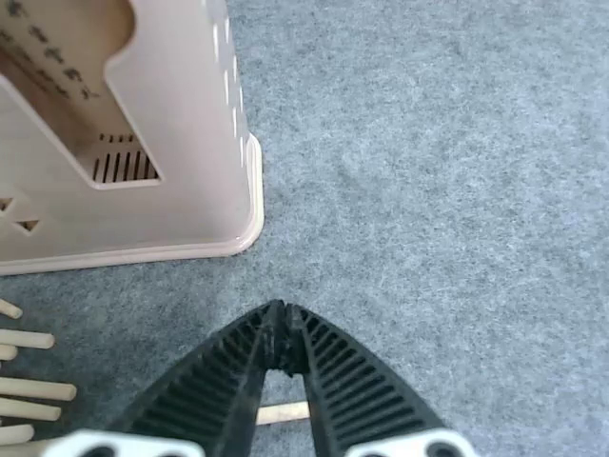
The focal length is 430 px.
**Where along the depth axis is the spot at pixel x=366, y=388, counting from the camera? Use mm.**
89 mm

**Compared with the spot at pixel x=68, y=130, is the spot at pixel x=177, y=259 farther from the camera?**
yes

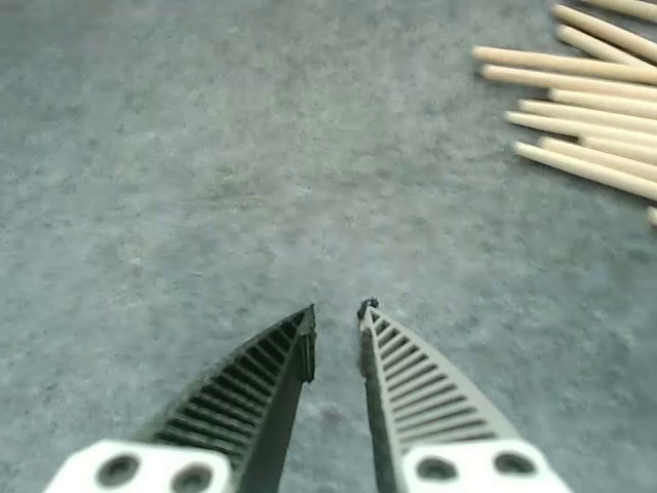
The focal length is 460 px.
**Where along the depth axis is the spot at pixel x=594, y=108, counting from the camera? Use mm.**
175 mm

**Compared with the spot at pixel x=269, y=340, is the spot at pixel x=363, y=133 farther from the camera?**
yes

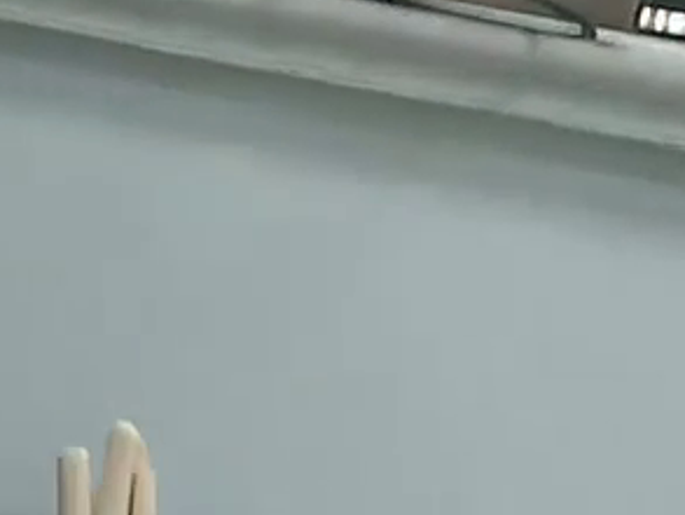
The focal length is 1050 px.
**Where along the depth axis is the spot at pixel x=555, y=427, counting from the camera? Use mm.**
430 mm

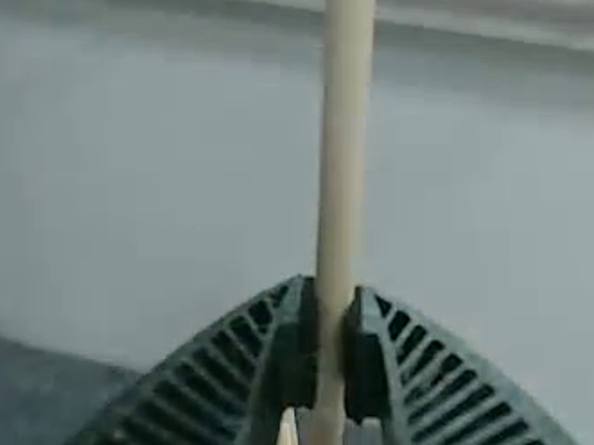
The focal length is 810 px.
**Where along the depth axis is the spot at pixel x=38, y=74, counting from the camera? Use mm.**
459 mm

